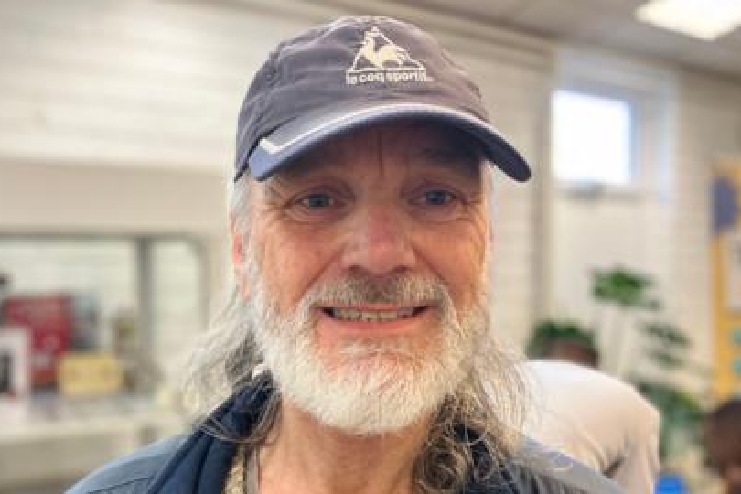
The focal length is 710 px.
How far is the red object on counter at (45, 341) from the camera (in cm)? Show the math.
Edges: (38, 295), (38, 389)
Physical span ~ 29.7 cm
Span in pixels = 389 - 295 = 94 px
Distance = focal length * physical span / span in pixels = 710 * 29.7 / 94 = 224.3 cm
